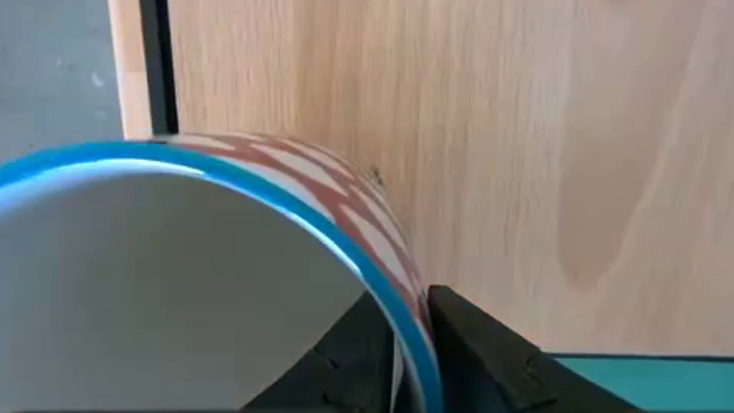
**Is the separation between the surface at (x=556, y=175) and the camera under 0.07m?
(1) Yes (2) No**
(2) No

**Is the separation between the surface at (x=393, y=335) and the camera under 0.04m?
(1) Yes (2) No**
(2) No

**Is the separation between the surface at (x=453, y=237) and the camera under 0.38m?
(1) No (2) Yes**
(2) Yes

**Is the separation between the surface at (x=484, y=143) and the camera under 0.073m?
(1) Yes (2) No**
(2) No

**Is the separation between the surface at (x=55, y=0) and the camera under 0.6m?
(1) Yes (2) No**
(2) No

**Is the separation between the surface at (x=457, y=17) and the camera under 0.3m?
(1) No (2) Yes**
(2) Yes

